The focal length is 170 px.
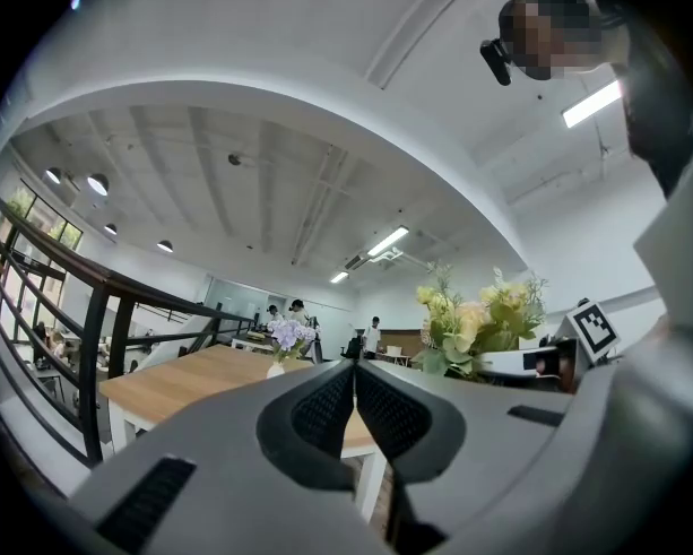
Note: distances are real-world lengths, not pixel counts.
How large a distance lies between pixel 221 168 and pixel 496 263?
550.9 cm

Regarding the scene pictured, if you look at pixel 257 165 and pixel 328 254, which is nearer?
pixel 257 165

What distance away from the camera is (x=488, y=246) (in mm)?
2561

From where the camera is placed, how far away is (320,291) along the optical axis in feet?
21.074

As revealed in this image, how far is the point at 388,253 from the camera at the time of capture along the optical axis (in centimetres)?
347.1

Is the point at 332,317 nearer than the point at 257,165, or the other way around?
the point at 257,165

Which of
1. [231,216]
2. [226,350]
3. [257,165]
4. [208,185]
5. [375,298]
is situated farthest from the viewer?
[375,298]

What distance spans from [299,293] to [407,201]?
4783mm

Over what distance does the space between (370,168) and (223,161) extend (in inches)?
110.98

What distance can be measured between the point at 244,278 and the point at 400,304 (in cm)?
532.7

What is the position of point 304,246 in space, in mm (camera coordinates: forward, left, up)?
(4795, 1204, 882)

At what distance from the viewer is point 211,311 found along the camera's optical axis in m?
1.356

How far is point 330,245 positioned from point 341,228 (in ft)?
3.178

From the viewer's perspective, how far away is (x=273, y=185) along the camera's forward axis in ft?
10.120

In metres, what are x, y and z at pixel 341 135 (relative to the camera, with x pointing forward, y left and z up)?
(0.887, 0.030, 0.894)

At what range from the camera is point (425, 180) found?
1084mm

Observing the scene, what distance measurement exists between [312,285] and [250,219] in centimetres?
318.5

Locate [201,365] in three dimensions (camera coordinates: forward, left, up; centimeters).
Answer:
(57.9, 64.9, -39.5)

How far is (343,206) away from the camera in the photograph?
333.6 centimetres

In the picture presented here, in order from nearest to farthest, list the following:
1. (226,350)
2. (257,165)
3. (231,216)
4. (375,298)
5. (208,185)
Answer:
(226,350), (257,165), (208,185), (231,216), (375,298)

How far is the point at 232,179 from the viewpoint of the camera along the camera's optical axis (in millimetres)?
2952

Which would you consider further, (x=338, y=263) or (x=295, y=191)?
(x=338, y=263)

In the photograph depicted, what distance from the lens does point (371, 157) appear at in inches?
39.67
